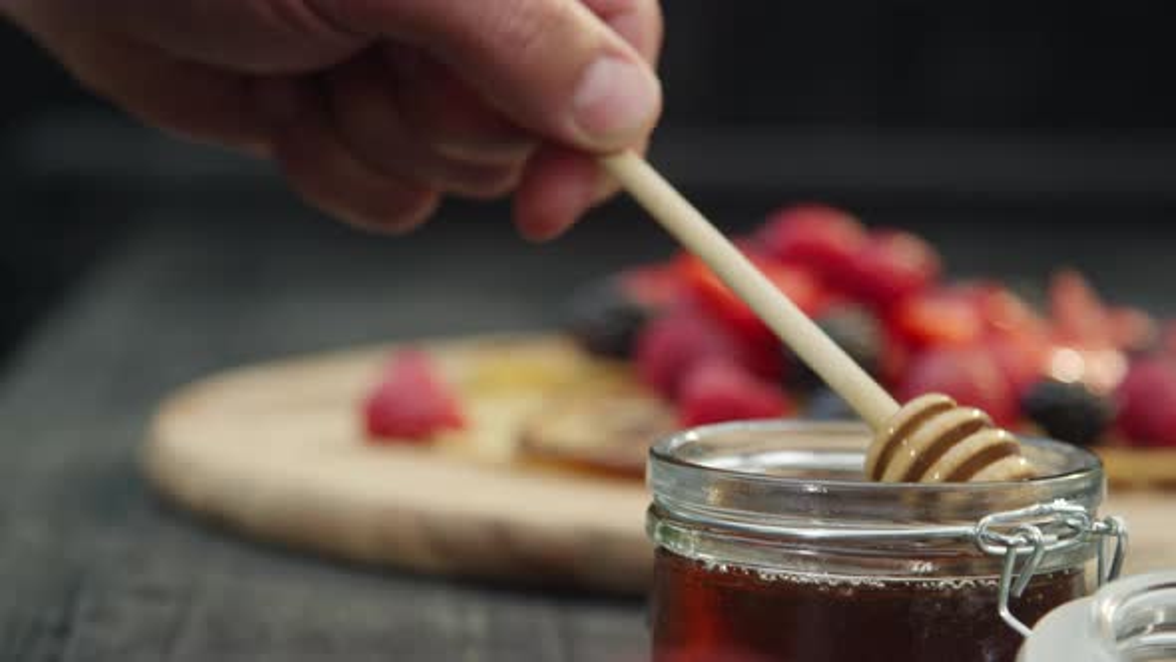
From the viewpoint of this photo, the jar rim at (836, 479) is 50 cm away.
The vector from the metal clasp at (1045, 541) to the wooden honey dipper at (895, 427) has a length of 3 cm.
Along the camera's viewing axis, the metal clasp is 46 cm out.
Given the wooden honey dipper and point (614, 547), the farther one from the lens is point (614, 547).
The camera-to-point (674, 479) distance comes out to 48 cm.
